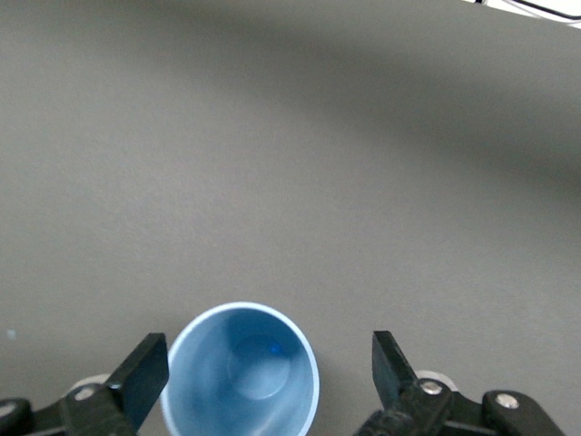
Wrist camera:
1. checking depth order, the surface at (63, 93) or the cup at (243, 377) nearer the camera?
the cup at (243, 377)
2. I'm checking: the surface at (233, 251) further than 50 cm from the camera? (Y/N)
N
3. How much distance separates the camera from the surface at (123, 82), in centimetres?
35.6 cm
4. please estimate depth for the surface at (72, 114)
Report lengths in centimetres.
34.3 cm
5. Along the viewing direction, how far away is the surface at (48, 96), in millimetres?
349 mm
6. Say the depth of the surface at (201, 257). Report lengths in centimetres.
30.0 cm
